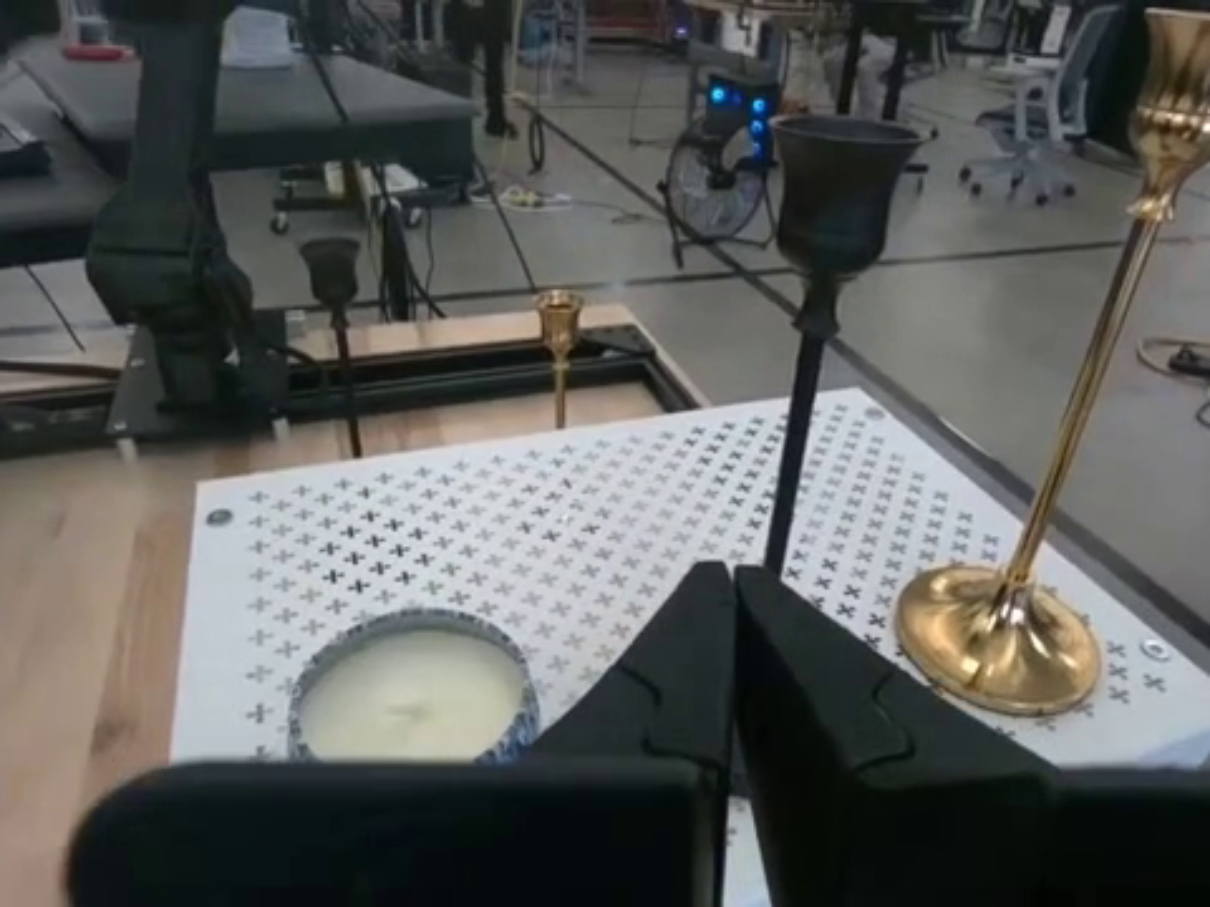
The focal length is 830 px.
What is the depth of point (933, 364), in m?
2.68
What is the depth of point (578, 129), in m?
4.59
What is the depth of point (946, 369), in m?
2.66
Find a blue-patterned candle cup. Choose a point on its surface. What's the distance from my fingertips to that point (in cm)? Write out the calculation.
Where the fingertips would meet: at (732, 597), depth ≈ 10.9 cm
Blue-patterned candle cup: at (414, 691), depth ≈ 20.8 cm
Ahead = object depth − fingertip depth = 20.8 − 10.9 = 9.9 cm
Right of the fingertips ≈ -7.1 cm
Down from the fingertips ≈ 4.1 cm
Distance = √(ahead² + right² + down²) = √(9.9² + (-7.1)² + 4.1²) = 12.9 cm
